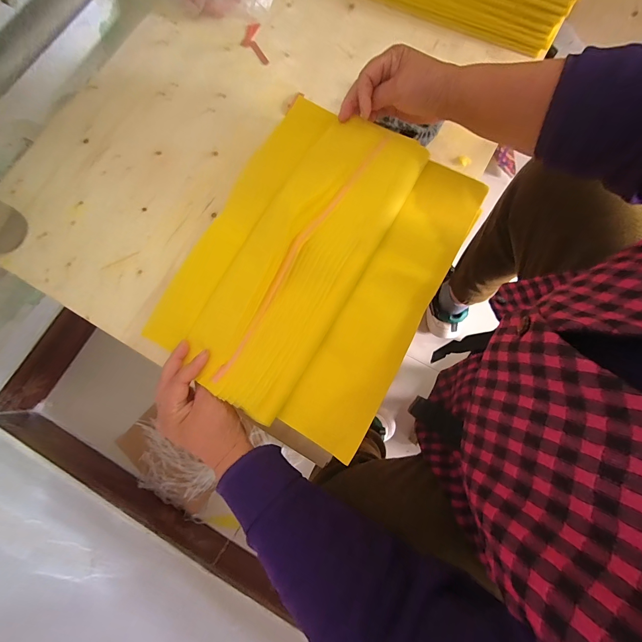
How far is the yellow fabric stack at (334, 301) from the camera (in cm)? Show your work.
Edges: (386, 129), (238, 409)
Physical span: about 35.6 cm
Span in pixels = sqrt((386 - 238)^2 + (409 - 129)^2) = 317 px
Focal length: about 310 px
Distance from the camera = focal length * physical span / span in pixels = 310 * 35.6 / 317 = 34.8 cm
